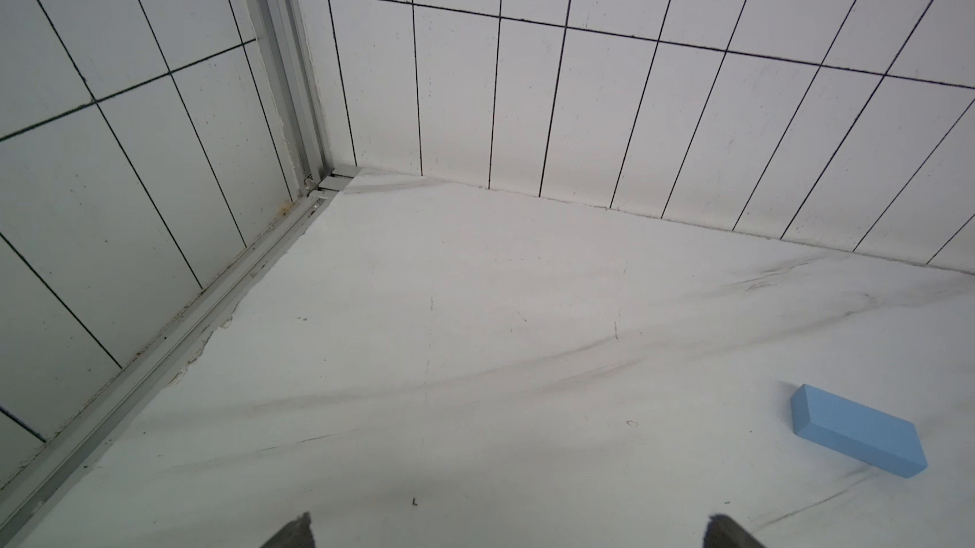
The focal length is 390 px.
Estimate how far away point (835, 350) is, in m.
0.280
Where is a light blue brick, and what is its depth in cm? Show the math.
Position in the image: (857, 431)
Endpoints: (849, 456), (869, 406)
Apparent size = sqrt((869 - 849)^2 + (456 - 406)^2) = 54 px
Real size: about 3.3 cm
Distance from the camera = focal length * real size / apparent size = 390 * 3.3 / 54 = 23.8 cm
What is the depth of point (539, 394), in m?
0.232
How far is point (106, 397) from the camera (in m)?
0.252
